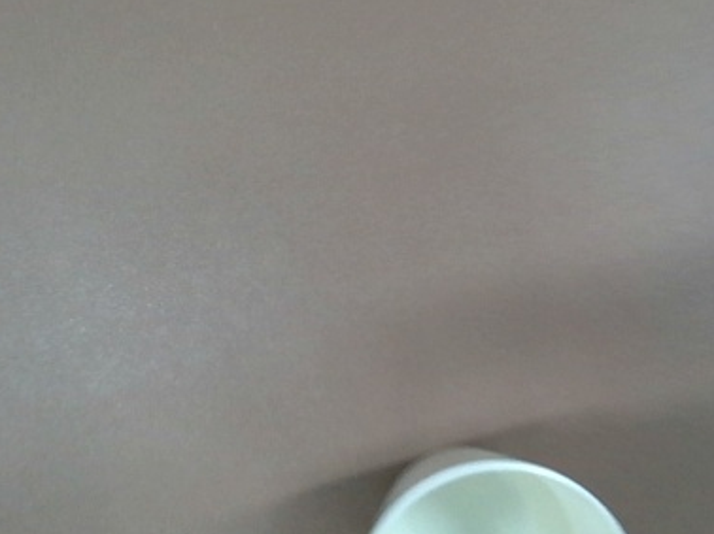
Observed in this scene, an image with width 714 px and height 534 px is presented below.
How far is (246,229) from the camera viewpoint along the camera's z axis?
27.3 centimetres

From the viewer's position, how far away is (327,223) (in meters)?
0.273

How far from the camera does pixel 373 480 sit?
0.871 feet

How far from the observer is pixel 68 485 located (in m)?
0.269

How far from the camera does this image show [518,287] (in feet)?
0.883

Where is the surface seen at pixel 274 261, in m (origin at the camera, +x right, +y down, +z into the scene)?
(-0.029, -0.002, 0.272)

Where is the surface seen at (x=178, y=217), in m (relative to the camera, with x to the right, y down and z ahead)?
(-0.063, -0.017, 0.274)

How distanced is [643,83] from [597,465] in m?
0.147

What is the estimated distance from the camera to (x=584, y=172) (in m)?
0.272

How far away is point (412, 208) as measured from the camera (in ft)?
0.893

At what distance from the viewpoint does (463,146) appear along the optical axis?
0.897 feet

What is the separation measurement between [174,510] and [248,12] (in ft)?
0.598

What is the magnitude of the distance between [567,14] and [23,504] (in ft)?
0.876

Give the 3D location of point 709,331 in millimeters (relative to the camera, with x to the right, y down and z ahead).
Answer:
(135, 24, 266)

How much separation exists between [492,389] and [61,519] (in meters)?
0.160

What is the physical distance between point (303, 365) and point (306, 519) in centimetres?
5.6

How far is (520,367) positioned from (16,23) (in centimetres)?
21.9

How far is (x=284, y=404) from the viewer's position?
0.881 ft
